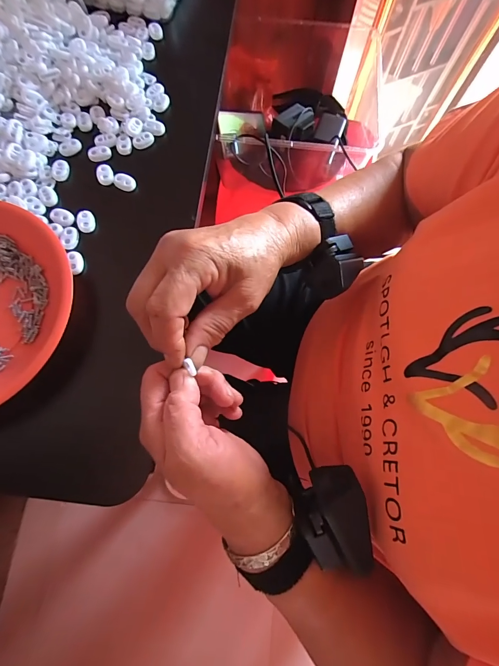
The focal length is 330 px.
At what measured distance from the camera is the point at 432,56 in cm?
79.7

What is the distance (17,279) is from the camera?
29.1 cm

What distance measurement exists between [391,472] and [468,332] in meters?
0.092

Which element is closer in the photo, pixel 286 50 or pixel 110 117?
pixel 110 117

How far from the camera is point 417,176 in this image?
264mm

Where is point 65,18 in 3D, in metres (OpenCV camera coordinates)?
(-0.198, -0.338, 0.351)

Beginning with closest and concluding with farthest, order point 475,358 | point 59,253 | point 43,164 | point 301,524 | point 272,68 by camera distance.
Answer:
point 475,358 < point 301,524 < point 59,253 < point 43,164 < point 272,68

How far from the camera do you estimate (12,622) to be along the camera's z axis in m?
0.846

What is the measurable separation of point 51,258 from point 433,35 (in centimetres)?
96.3

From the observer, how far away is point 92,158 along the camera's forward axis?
33.2 cm

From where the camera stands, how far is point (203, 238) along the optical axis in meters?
0.199

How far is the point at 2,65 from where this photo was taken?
32.1 cm

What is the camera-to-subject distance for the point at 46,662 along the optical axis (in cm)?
84.1

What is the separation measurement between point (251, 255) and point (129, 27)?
14.93 inches

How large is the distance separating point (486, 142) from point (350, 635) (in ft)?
1.073

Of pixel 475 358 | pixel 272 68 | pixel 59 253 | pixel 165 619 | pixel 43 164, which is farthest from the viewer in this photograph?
pixel 165 619

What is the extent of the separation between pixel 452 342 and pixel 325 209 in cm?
14.8

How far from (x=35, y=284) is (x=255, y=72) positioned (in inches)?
25.62

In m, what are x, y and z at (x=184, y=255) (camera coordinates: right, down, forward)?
(-0.038, -0.045, 0.192)

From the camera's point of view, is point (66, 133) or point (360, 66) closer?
point (66, 133)

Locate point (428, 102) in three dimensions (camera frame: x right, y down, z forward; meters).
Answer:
(0.513, -0.659, 0.934)

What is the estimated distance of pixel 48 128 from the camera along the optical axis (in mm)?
334

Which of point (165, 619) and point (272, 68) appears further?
point (165, 619)
